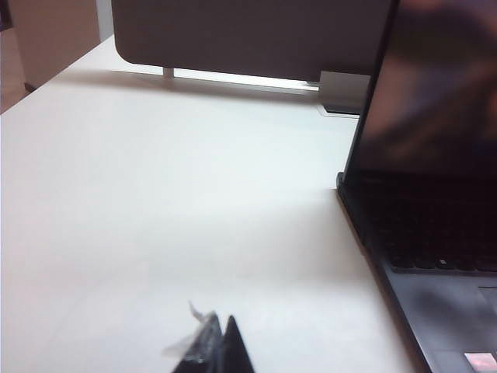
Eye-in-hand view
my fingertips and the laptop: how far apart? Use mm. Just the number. 373
